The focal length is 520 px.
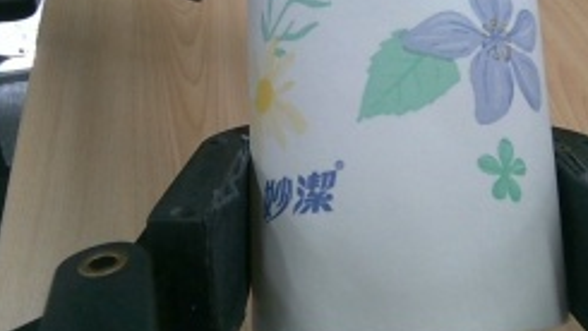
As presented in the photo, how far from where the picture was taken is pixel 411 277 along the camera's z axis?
0.074 m

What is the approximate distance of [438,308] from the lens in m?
0.073

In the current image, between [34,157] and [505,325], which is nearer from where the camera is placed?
[505,325]

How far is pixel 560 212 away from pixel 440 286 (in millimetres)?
29

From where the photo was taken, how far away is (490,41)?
0.248ft

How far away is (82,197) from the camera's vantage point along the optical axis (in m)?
0.282

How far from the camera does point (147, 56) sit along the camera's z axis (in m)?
0.352

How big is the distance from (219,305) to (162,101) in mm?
263

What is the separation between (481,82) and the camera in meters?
0.075

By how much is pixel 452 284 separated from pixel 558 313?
2.0cm

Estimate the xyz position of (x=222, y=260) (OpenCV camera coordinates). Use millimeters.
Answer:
(-10, 13, 77)

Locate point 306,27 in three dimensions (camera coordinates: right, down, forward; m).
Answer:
(0.002, -0.022, 0.081)

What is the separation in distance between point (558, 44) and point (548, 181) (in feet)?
1.020

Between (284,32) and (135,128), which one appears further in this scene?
(135,128)

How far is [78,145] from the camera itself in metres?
0.305

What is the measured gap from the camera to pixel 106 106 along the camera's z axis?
12.73 inches

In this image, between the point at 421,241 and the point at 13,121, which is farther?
the point at 13,121
